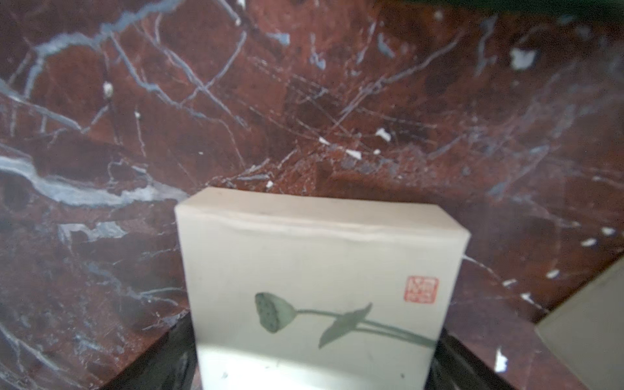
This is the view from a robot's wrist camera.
[INFO] which farther the point at (468,341) or the point at (546,114): point at (468,341)
[INFO] Euclidean the point at (326,352)–the point at (468,341) (cm): 6.7
[INFO] straight-line distance the point at (546,114) to the point at (172,359) (cm): 14.2
[INFO] the point at (326,352) depth estimate (cm): 7.8
[INFO] direct distance the point at (349,57)–the point at (381,307) (cm): 7.5
